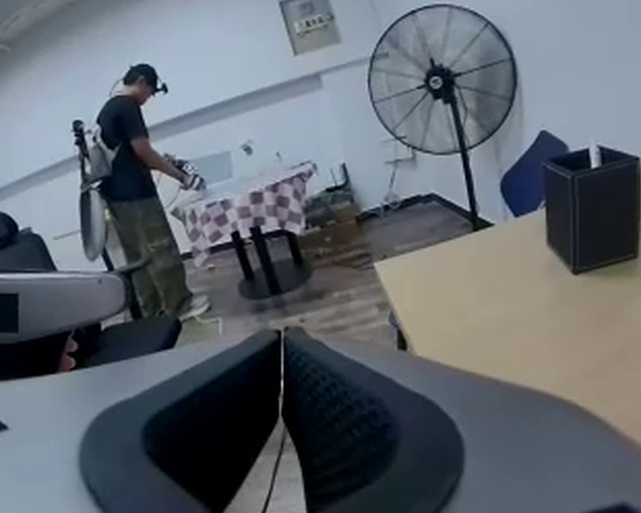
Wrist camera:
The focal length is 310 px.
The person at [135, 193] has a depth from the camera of 159cm.
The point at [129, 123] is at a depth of 135cm.
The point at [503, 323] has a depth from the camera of 30cm.
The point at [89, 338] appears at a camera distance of 106cm.
